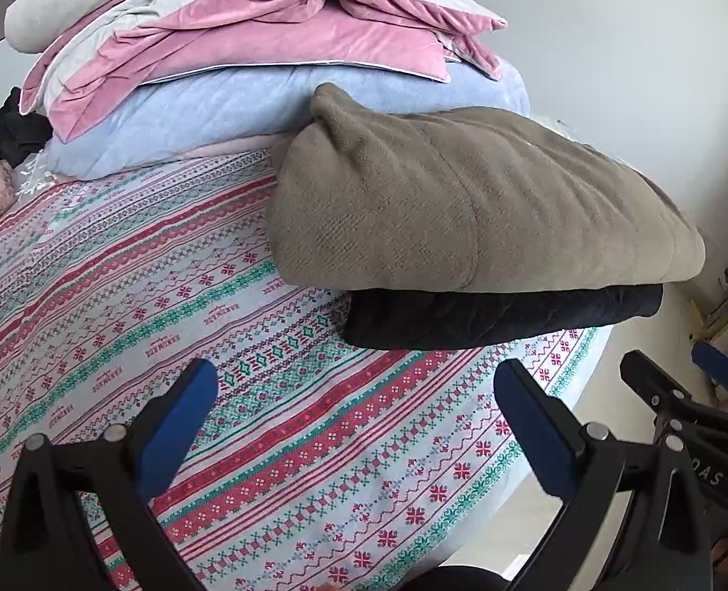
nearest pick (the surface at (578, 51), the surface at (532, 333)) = The surface at (532, 333).
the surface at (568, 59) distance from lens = 1116 mm.
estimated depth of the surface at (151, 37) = 264 mm.
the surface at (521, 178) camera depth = 272 mm.
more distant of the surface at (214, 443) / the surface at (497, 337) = The surface at (497, 337).
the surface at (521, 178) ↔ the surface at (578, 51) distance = 1639 mm.
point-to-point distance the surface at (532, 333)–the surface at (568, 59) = 1698 mm.
